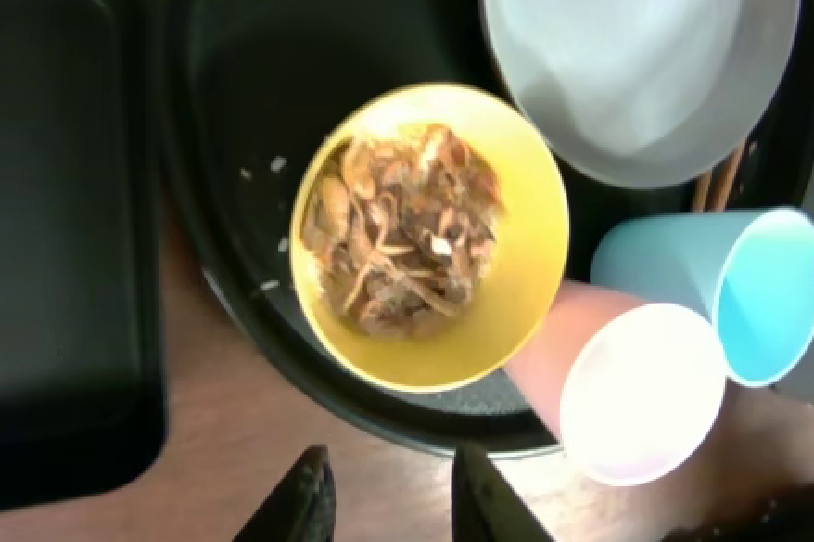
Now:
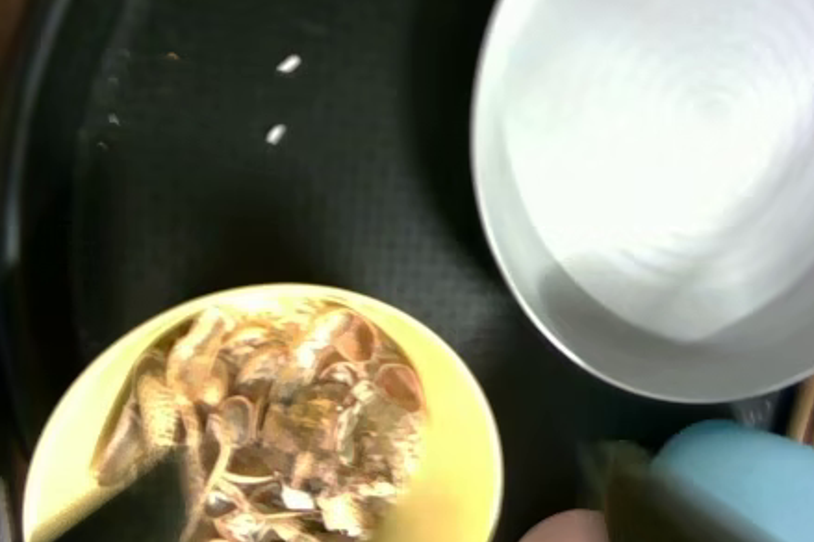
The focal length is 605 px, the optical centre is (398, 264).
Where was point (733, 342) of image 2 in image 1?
[652, 157]
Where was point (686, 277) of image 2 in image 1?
[620, 108]
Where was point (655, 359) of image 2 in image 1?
[602, 162]
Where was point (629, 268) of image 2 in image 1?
[582, 97]
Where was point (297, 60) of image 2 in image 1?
out of view
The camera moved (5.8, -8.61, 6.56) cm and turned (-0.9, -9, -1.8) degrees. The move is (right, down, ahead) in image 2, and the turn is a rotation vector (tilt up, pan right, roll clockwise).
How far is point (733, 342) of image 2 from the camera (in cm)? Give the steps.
In image 1: (652, 157)
Lens distortion: small
With the camera's turn undone = (652, 157) rotated by (0.9, 9, 1.8) degrees = (778, 148)
Parallax in y = 148 - 342 = -194 px
Pixels from centre = 148 - 264 = -116 px
Depth = (focal length * move down - pixels from centre * move ahead) / parallax = (605 * (-8.61) - (-116) * 6.56) / (-194) = (-5209.05 - (-760.96)) / (-194) = -4448.09 / (-194) = 22.9 cm
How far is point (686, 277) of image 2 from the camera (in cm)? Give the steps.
In image 1: (620, 108)
Lens distortion: small
With the camera's turn undone = (620, 108) rotated by (0.9, 9, 1.8) degrees = (742, 95)
Parallax in y = 95 - 277 = -182 px
Pixels from centre = 95 - 264 = -169 px
Depth = (focal length * move down - pixels from centre * move ahead) / parallax = (605 * (-8.61) - (-169) * 6.56) / (-182) = (-5209.05 - (-1108.64)) / (-182) = -4100.41 / (-182) = 22.5 cm
